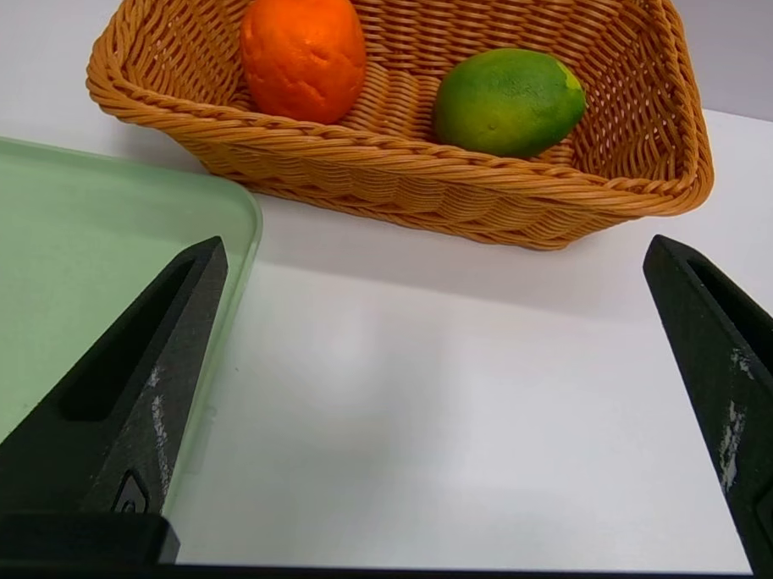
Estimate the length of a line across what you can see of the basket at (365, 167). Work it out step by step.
Real span ≈ 28.7 cm
Opposite edges: (102, 109), (699, 109)
Apparent span = 699 - 102 = 597 px
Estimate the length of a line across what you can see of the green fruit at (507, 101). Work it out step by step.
Real span ≈ 8.1 cm
Opposite edges: (439, 90), (581, 114)
Apparent span = sqrt((581 - 439)^2 + (114 - 90)^2) = 144 px
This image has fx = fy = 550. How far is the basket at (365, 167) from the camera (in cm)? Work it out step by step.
Distance = focal length * real span / apparent span = 550 * 28.7 / 597 = 26.4 cm
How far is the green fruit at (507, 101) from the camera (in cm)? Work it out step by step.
Distance = focal length * real span / apparent span = 550 * 8.1 / 144 = 30.9 cm
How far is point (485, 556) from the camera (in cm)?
24.1
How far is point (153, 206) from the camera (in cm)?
32.2
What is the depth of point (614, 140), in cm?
33.3
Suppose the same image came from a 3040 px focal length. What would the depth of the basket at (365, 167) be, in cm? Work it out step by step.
Distance = focal length * real span / apparent span = 3040 * 28.7 / 597 = 146.1 cm
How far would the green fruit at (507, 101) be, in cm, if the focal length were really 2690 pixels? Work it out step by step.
Distance = focal length * real span / apparent span = 2690 * 8.1 / 144 = 151.3 cm
